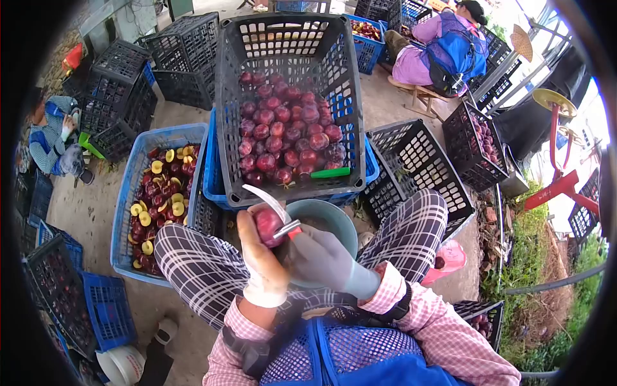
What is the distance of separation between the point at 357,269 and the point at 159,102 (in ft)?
4.778

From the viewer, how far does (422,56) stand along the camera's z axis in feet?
2.883

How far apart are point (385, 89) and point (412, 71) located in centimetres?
27.4

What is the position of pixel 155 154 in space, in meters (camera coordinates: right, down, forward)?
(-0.644, -0.161, 0.595)

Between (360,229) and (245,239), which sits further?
(360,229)

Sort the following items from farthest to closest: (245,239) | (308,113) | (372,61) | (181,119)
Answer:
1. (372,61)
2. (181,119)
3. (308,113)
4. (245,239)

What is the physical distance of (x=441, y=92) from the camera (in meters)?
0.929

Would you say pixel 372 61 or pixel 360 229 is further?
pixel 372 61

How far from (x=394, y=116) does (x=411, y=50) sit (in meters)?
0.499

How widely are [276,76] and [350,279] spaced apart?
637 millimetres

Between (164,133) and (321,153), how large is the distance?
598mm

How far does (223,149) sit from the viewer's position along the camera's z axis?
0.398 m

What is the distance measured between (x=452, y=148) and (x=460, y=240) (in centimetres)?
59.9

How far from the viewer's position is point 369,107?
1124 millimetres

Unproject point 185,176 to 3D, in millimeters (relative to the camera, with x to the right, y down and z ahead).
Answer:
(-481, -66, 619)

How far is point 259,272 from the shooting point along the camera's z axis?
24.0 centimetres

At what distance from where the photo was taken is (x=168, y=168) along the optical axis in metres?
0.606

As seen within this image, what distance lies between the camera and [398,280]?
0.262 metres

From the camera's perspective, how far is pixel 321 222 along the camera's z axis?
0.709m

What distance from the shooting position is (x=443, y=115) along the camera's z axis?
1272 millimetres

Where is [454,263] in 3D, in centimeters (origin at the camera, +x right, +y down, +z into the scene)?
(67.5, 33.3, 72.8)

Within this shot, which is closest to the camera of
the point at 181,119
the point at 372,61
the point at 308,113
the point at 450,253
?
the point at 308,113
